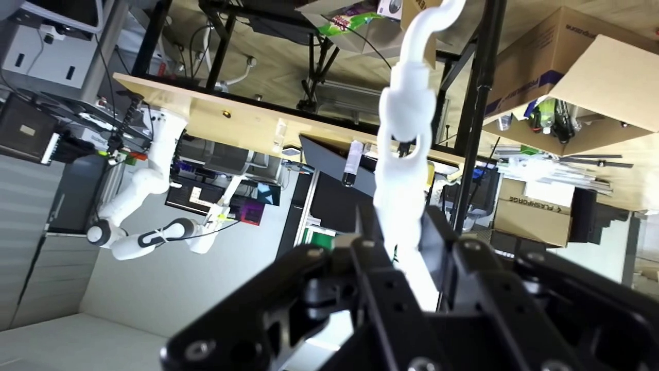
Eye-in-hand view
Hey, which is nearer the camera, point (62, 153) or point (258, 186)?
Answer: Point (62, 153) is closer.
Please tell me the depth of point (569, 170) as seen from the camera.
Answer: Looks like 3.20 meters.
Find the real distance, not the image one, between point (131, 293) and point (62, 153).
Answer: Approximately 1.63 meters.
